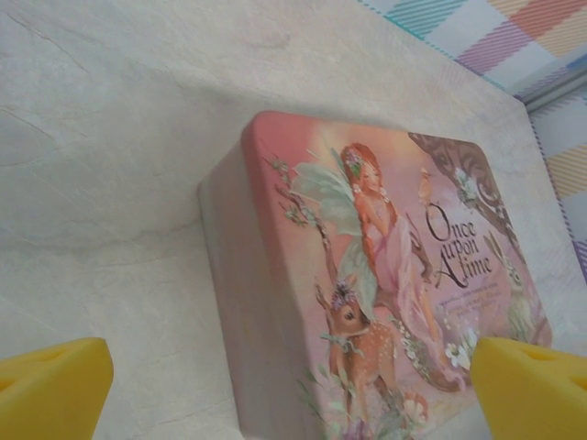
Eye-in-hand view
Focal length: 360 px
Order the spot at (542, 268) and the spot at (374, 367) by distance to the camera: which is closest? The spot at (374, 367), by the look of it.
the spot at (45, 278) vs the spot at (573, 256), which is further away It would be the spot at (573, 256).
How much distance lies between the spot at (374, 367) and the spot at (542, 268), point to point? It comes to 473 mm.
